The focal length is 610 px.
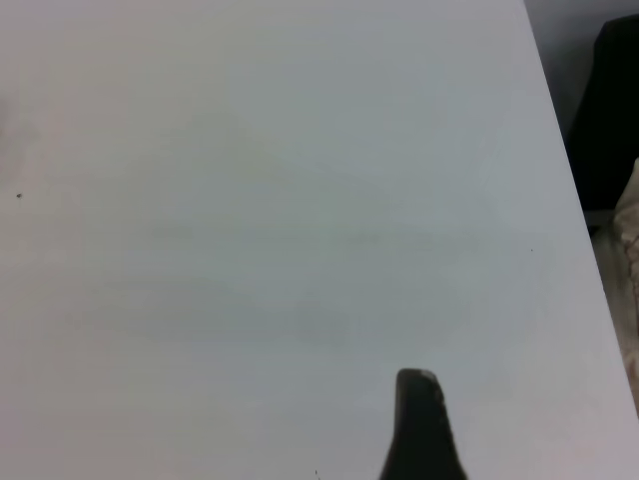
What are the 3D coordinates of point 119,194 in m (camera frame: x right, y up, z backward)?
(-0.174, 0.045, -0.547)

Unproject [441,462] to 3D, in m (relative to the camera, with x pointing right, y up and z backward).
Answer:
(0.019, -0.033, -0.092)

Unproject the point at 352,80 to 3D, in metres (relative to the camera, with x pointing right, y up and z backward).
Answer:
(0.040, 0.171, -0.631)

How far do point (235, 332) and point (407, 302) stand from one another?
14.6cm

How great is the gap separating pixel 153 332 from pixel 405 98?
1.117ft

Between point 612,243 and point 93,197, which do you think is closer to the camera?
point 93,197

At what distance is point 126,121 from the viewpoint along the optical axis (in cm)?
58.8

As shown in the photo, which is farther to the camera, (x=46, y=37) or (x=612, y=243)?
(x=612, y=243)

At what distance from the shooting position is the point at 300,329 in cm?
49.3

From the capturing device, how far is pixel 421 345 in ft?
1.613

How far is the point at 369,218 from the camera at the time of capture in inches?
21.64

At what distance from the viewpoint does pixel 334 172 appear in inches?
22.55

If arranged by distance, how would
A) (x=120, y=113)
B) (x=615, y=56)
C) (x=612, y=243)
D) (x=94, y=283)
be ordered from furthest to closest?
(x=615, y=56) > (x=612, y=243) > (x=120, y=113) > (x=94, y=283)

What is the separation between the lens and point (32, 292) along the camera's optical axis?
497 mm

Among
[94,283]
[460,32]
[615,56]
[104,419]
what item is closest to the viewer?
[104,419]

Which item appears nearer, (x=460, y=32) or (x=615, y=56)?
(x=460, y=32)

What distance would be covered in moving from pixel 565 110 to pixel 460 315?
72.2 centimetres

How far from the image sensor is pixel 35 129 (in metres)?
0.577

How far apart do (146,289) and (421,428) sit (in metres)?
0.432

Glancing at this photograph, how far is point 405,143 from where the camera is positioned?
0.594 metres

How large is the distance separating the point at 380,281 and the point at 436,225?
0.079 meters

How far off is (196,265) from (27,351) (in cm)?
14.4

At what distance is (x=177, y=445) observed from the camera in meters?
0.443
